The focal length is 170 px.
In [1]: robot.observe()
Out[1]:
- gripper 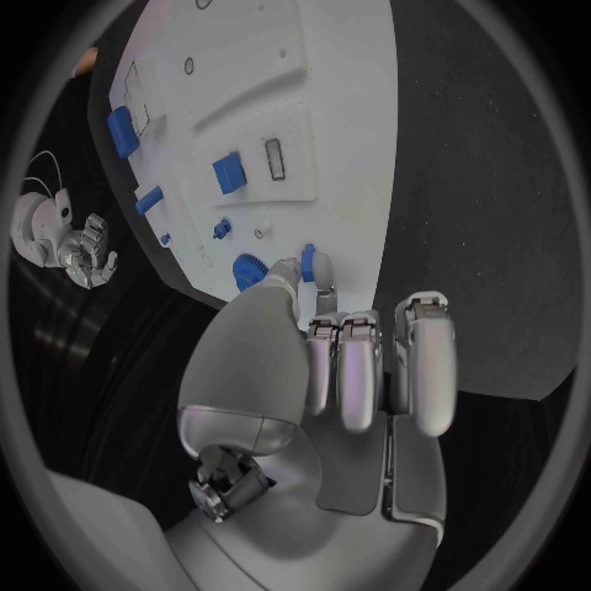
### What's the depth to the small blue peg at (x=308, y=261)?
13 cm

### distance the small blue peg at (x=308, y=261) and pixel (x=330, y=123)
8 cm

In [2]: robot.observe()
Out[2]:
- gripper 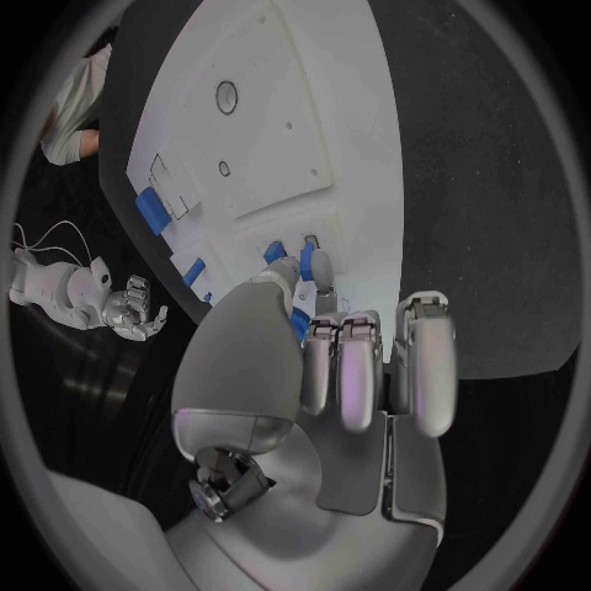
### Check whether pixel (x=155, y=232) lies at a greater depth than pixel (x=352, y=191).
yes

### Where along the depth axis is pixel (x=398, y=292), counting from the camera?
15 cm

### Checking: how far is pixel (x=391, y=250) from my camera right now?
13 cm

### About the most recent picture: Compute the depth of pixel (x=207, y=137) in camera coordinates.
11 cm

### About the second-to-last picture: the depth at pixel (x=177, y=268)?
34 cm

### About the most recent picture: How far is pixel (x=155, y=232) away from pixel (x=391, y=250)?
31 cm

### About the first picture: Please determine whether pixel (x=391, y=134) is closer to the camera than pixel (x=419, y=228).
yes

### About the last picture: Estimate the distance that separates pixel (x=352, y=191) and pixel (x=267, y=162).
7 cm

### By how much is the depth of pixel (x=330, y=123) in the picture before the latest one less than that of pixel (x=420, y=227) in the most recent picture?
3 cm

